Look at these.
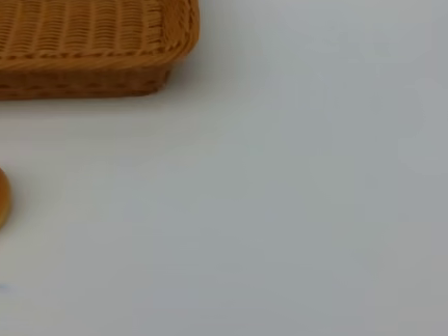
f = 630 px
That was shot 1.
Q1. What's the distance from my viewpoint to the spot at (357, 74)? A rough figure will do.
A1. Approximately 57 centimeters.

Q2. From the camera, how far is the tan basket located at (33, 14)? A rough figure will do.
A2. It's roughly 62 centimeters from the lens.

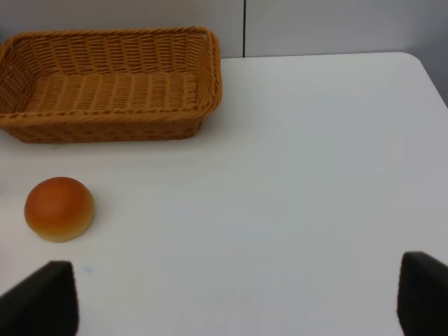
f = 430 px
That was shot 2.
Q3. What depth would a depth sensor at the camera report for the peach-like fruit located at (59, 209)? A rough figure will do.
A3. The peach-like fruit located at (59, 209) sits about 42 centimeters away.

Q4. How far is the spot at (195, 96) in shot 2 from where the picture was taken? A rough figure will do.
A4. The camera is 61 centimeters from the spot at (195, 96) in shot 2.

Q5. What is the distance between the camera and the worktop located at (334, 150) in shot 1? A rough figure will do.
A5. Roughly 51 centimeters from the viewpoint.

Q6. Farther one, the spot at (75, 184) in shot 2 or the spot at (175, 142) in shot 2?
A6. The spot at (175, 142) in shot 2.

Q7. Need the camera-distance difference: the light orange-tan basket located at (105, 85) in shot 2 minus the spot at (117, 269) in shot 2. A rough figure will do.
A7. Around 20 centimeters deeper.

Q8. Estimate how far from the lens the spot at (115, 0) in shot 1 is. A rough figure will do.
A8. Maybe 64 centimeters.

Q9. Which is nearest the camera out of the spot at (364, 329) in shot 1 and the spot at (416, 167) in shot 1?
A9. The spot at (364, 329) in shot 1, by the look of it.

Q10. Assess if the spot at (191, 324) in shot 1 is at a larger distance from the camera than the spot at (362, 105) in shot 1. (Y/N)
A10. N

